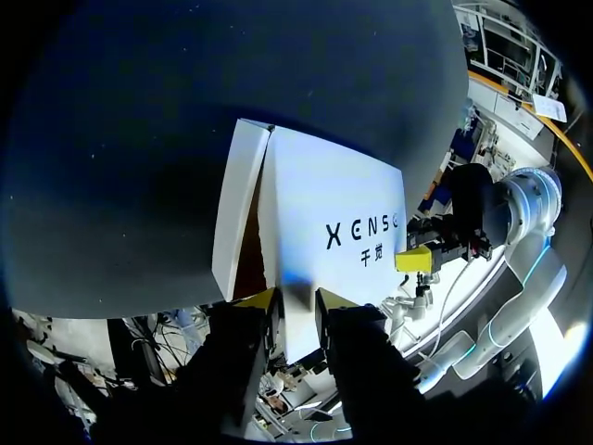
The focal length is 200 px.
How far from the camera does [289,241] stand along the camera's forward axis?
0.10 m

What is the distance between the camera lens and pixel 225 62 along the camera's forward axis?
83mm

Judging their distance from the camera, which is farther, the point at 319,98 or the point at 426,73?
the point at 426,73

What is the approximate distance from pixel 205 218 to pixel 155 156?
65mm

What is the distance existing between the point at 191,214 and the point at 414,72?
317 mm

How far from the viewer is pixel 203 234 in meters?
0.15

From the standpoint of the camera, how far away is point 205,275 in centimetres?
17.9

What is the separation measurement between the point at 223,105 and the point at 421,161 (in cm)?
41.8

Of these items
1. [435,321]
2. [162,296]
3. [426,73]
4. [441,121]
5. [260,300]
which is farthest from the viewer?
[435,321]

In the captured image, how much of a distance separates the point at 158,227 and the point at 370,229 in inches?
6.55

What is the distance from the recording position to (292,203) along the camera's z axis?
0.10 m

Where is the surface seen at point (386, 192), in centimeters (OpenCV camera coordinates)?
(8.7, -2.5, 17.7)

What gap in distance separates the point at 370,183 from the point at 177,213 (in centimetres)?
15.4

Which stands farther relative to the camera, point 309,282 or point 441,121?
point 441,121

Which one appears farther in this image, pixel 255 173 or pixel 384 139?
pixel 384 139

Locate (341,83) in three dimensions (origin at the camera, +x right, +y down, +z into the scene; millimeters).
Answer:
(38, -117, 139)

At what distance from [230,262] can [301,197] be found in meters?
0.07

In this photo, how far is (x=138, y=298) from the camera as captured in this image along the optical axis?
13.6cm

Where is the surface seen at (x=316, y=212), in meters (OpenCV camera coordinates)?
(0.010, -0.003, 0.111)

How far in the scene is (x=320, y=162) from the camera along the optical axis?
0.380ft

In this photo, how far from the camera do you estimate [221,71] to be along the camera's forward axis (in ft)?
0.28

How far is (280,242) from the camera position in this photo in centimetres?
9.6

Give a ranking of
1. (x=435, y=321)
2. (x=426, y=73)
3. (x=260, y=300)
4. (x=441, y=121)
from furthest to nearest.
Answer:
(x=435, y=321), (x=441, y=121), (x=426, y=73), (x=260, y=300)
